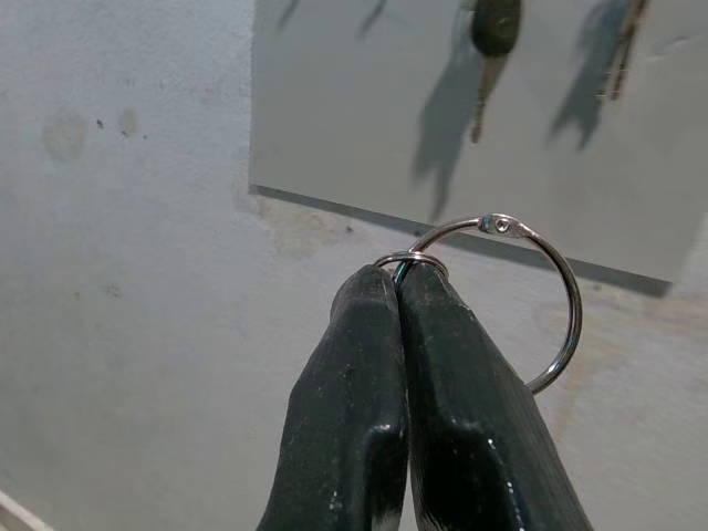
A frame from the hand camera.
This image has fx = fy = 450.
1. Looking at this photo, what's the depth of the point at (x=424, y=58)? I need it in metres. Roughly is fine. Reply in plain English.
The point at (x=424, y=58) lies at roughly 0.27m from the camera.
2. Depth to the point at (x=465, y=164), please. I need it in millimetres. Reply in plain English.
The camera sees the point at (x=465, y=164) at a depth of 279mm.
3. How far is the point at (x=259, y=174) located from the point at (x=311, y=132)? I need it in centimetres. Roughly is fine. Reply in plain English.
The Euclidean distance from the point at (x=259, y=174) to the point at (x=311, y=132) measures 6cm.
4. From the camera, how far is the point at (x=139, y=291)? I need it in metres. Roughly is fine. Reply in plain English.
The point at (x=139, y=291) has a depth from the camera of 0.47m.
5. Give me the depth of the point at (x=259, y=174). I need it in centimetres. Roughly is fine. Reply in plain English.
The range from the camera to the point at (x=259, y=174) is 36cm.
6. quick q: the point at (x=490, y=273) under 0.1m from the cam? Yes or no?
No
